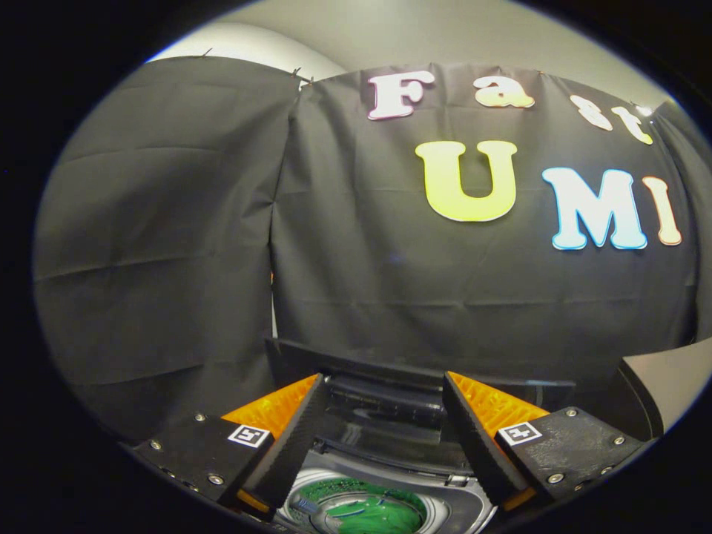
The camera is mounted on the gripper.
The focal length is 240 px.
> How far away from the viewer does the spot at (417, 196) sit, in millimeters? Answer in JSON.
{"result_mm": 703}
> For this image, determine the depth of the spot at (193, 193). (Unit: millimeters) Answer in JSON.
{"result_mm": 581}
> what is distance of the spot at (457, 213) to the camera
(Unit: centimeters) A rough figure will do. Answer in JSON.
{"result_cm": 66}
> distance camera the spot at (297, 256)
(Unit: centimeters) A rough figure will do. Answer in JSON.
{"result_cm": 74}
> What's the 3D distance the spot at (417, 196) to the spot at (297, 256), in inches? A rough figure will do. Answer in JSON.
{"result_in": 17}
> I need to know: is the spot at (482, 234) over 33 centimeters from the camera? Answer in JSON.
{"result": true}
